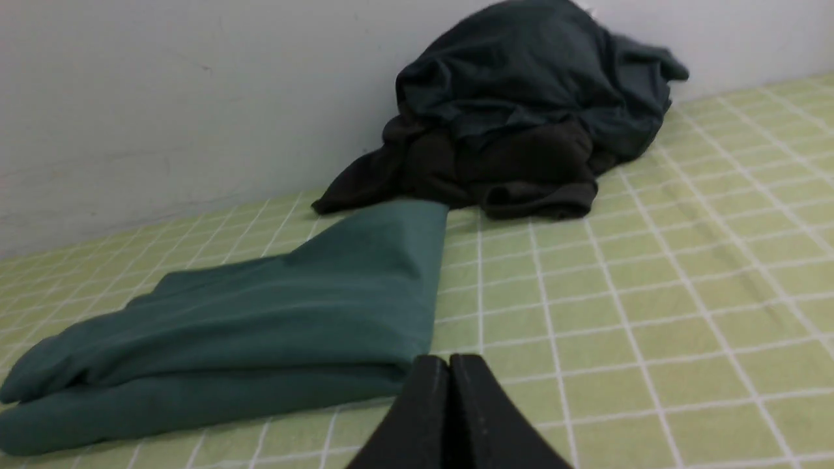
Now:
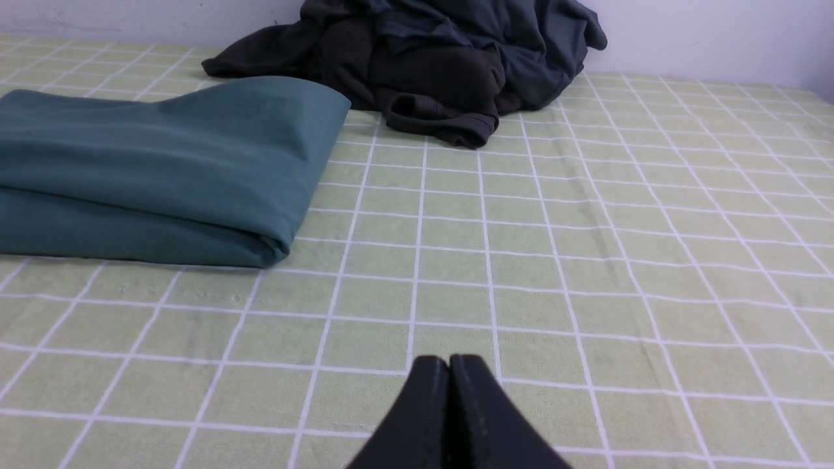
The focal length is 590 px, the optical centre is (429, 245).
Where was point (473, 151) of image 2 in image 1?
[580, 220]
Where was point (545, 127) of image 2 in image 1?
[649, 175]
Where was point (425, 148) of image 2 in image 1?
[530, 230]
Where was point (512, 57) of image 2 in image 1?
[592, 120]
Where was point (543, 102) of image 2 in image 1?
[638, 151]
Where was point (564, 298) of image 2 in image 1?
[729, 360]
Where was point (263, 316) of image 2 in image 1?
hidden
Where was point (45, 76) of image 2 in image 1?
[185, 255]
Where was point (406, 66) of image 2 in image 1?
[493, 157]
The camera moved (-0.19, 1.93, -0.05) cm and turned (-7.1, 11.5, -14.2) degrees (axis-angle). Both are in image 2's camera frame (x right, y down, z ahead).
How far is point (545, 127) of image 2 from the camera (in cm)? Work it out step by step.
Match in image 1: (649, 175)
Lens distortion: small
Corrected for the turn = (649, 175) rotated by (7.1, -11.5, 14.2) degrees = (544, 146)
Parallax in y = 146 − 127 = 19 px
Pixels from centre = 146 − 245 = -99 px
Depth = (focal length × move down − pixels from centre × move ahead) ÷ parallax = (590 × 1.93 − (-99) × (-0.05)) ÷ 19 = (1138.7 − 4.95) ÷ 19 = 1133.75 ÷ 19 = 59.7 cm
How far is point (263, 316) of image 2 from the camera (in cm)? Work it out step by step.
Match in image 1: hidden, so can't triangulate
Depth ≈ 35.0 cm
